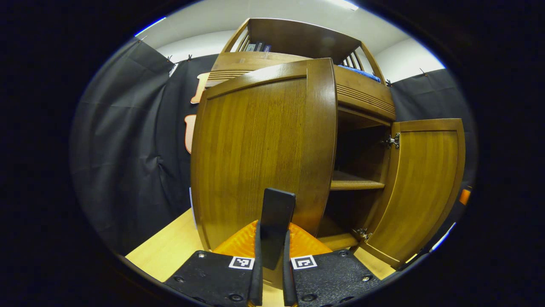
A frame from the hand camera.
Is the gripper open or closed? It looks closed
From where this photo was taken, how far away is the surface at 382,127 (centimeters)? 33.7 centimetres, roughly.
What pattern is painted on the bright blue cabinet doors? The cabinet doors aren't blue; they are brown wood.
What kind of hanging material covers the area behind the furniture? Dark fabric curtains
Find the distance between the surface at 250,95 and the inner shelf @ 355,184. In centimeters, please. Looks like 36.6 centimetres.
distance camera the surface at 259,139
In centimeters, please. 16.5 centimetres, roughly.
